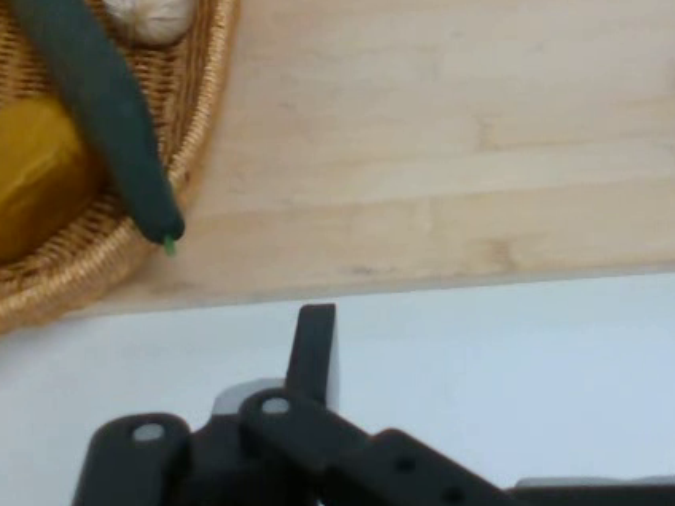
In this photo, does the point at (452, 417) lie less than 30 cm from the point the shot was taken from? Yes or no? No.
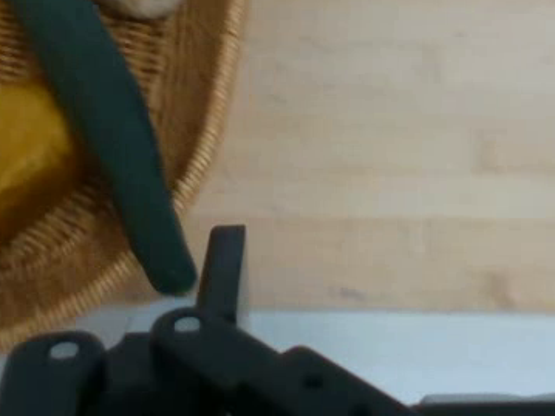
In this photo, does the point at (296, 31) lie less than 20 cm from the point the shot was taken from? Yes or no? No.
